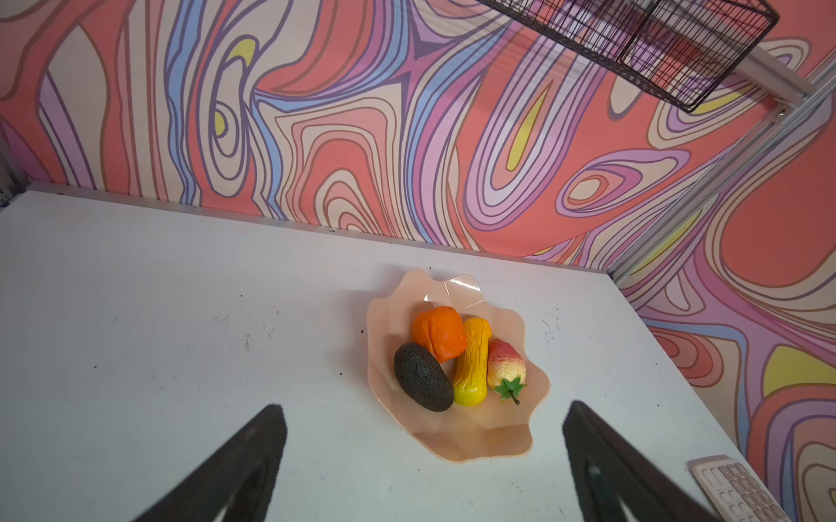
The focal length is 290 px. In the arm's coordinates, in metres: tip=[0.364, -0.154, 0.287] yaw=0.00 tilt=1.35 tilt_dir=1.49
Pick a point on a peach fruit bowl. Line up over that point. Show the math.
Peach fruit bowl: at (475, 436)
Going straight down, the gripper lands: below the image
Offset right in the image ~ 0.157 m
Offset up in the image ~ 0.094 m
Image right, in the arm's axes = (cos(yaw), sin(yaw)) = (cos(0.00), sin(0.00)) = (1.000, 0.000)
Image up, in the arm's axes = (-sin(yaw), cos(yaw)) = (0.000, 1.000)
Move = offset right * image right + offset up * image up = 0.157 * (1.000, 0.000) + 0.094 * (0.000, 1.000) = (0.157, 0.094) m
Target = tip + move = (0.364, -0.154) + (0.157, 0.094) = (0.521, -0.060) m
Length of the move = sqrt(0.157**2 + 0.094**2) = 0.183 m
Already lined up (within 0.02 m)? 0.183 >= 0.02, so no
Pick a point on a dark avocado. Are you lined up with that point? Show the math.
Dark avocado: at (423, 377)
Going straight down, the gripper lands: below the image
Offset right in the image ~ 0.082 m
Offset up in the image ~ 0.134 m
Image right, in the arm's axes = (cos(yaw), sin(yaw)) = (cos(0.00), sin(0.00)) = (1.000, 0.000)
Image up, in the arm's axes = (-sin(yaw), cos(yaw)) = (0.000, 1.000)
Move = offset right * image right + offset up * image up = 0.082 * (1.000, 0.000) + 0.134 * (0.000, 1.000) = (0.082, 0.134) m
Target = tip + move = (0.364, -0.154) + (0.082, 0.134) = (0.446, -0.020) m
Length of the move = sqrt(0.082**2 + 0.134**2) = 0.157 m
Lined up (within 0.02 m)? 0.157 >= 0.02, so no
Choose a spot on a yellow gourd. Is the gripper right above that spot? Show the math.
Yellow gourd: at (473, 361)
Going straight down, the gripper lands: below the image
Offset right in the image ~ 0.156 m
Offset up in the image ~ 0.172 m
Image right, in the arm's axes = (cos(yaw), sin(yaw)) = (cos(0.00), sin(0.00)) = (1.000, 0.000)
Image up, in the arm's axes = (-sin(yaw), cos(yaw)) = (0.000, 1.000)
Move = offset right * image right + offset up * image up = 0.156 * (1.000, 0.000) + 0.172 * (0.000, 1.000) = (0.156, 0.172) m
Target = tip + move = (0.364, -0.154) + (0.156, 0.172) = (0.520, 0.018) m
Length of the move = sqrt(0.156**2 + 0.172**2) = 0.232 m
Lined up (within 0.02 m)? 0.232 >= 0.02, so no
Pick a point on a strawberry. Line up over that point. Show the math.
Strawberry: at (505, 366)
Going straight down, the gripper lands: below the image
Offset right in the image ~ 0.188 m
Offset up in the image ~ 0.159 m
Image right, in the arm's axes = (cos(yaw), sin(yaw)) = (cos(0.00), sin(0.00)) = (1.000, 0.000)
Image up, in the arm's axes = (-sin(yaw), cos(yaw)) = (0.000, 1.000)
Move = offset right * image right + offset up * image up = 0.188 * (1.000, 0.000) + 0.159 * (0.000, 1.000) = (0.188, 0.159) m
Target = tip + move = (0.364, -0.154) + (0.188, 0.159) = (0.552, 0.005) m
Length of the move = sqrt(0.188**2 + 0.159**2) = 0.246 m
Already lined up (within 0.02 m)? 0.246 >= 0.02, so no
